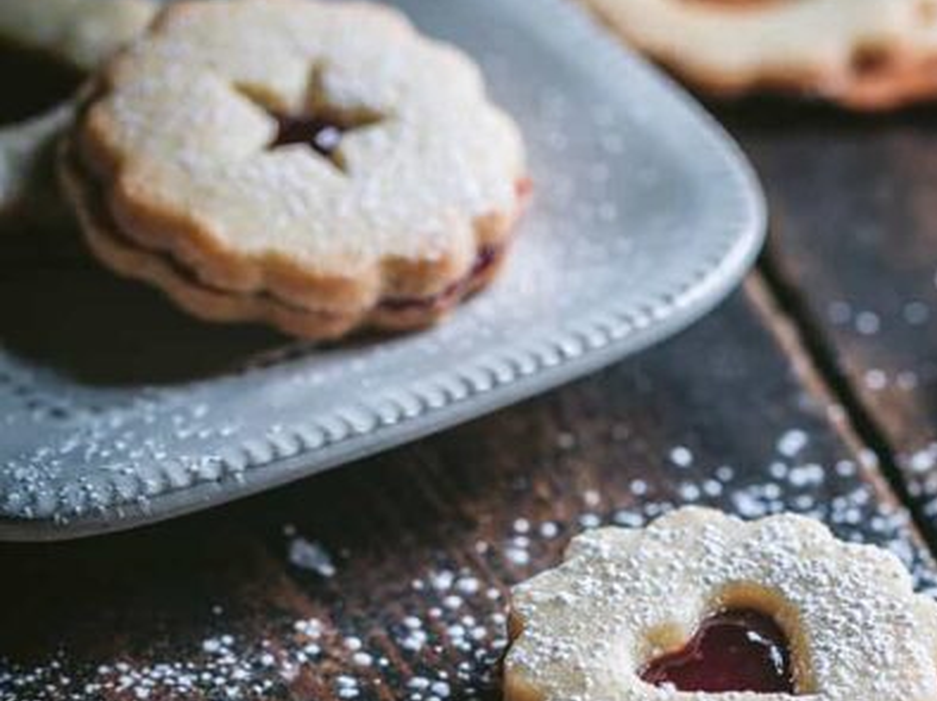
> What distance is the raspberry jam filling located at (728,659) from the camera at? Report lengths in centimetres. Roughly is fine. Tell me briefly.
The range from the camera to the raspberry jam filling located at (728,659) is 46 cm.
> How much length does the raspberry jam filling located at (728,659) have? Report lengths in centimetres. Roughly is fine. Tell me briefly.
Physically, the raspberry jam filling located at (728,659) is about 2 cm in length.
